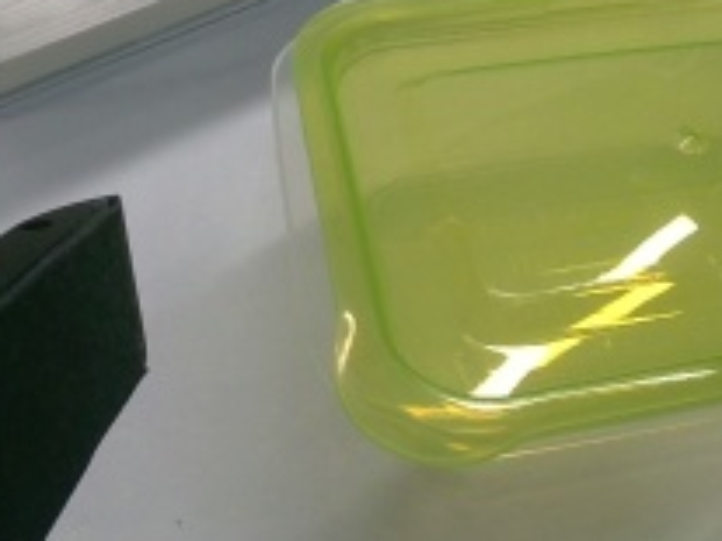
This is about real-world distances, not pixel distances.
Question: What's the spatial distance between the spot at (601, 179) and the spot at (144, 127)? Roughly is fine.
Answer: Between the spot at (601, 179) and the spot at (144, 127), the distance is 0.13 m.

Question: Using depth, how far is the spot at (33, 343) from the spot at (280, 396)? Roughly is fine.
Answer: The vector from the spot at (33, 343) to the spot at (280, 396) has a length of 0.09 m.

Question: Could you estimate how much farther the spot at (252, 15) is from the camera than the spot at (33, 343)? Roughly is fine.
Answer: The camera's distance to the spot at (252, 15) is greater than its distance to the spot at (33, 343) by 0.17 m.

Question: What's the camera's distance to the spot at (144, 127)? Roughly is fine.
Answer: The distance between the camera and the spot at (144, 127) comes out to 0.22 m.

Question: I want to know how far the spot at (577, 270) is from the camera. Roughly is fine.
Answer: The spot at (577, 270) is at a depth of 0.18 m.

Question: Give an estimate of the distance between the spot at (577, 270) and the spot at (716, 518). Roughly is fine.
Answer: As the crow flies, the spot at (577, 270) to the spot at (716, 518) is 0.06 m.

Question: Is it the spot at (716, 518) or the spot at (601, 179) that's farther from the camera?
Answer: Of the spot at (716, 518) and the spot at (601, 179), the camera is farther from the spot at (601, 179).

